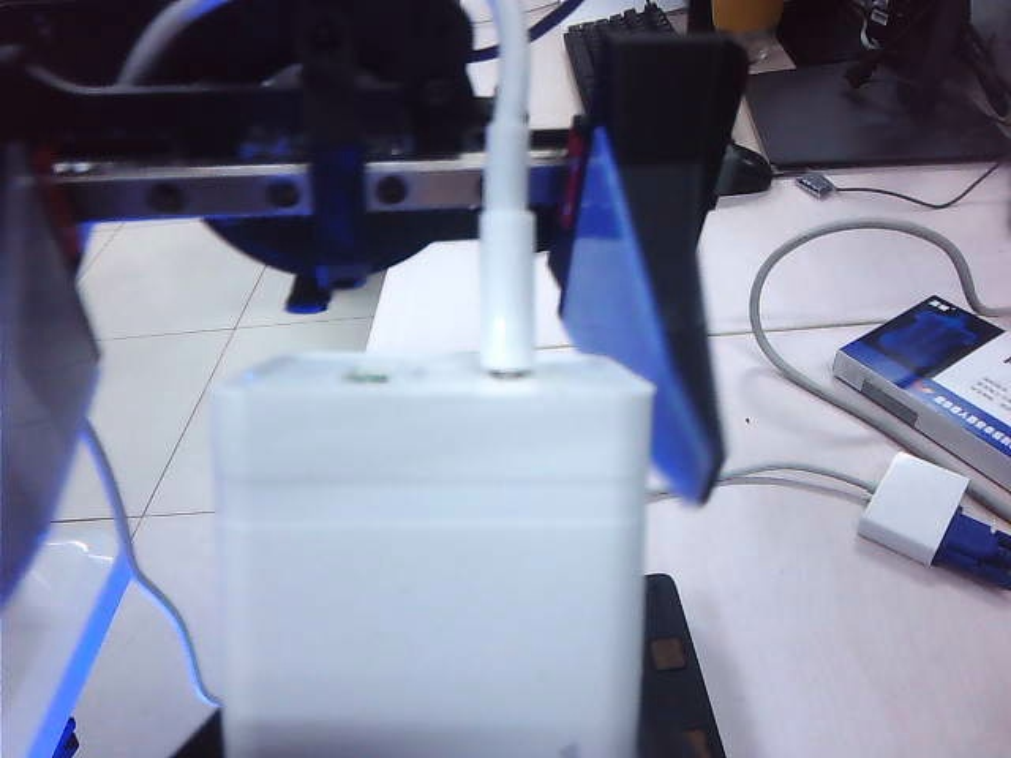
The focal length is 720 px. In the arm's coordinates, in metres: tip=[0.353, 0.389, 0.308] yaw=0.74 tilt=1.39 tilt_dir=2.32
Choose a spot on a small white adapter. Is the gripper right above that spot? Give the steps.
Small white adapter: pixel (913, 506)
Spot straight below the gripper: (447, 656)
Offset right in the picture ~ 0.206 m
Offset up in the picture ~ 0.209 m
Picture right, in the arm's axes = (cos(yaw), sin(yaw)) = (cos(0.74), sin(0.74)) = (0.738, 0.674)
Picture up, in the arm's axes = (-sin(yaw), cos(yaw)) = (-0.674, 0.738)
Move = offset right * picture right + offset up * picture up = 0.206 * (0.738, 0.674) + 0.209 * (-0.674, 0.738) = (0.011, 0.293) m
Target = tip + move = (0.353, 0.389) + (0.011, 0.293) = (0.364, 0.682) m
Distance to move = sqrt(0.011**2 + 0.293**2) = 0.293 m
Lined up (within 0.02 m)? 0.293 >= 0.02, so no
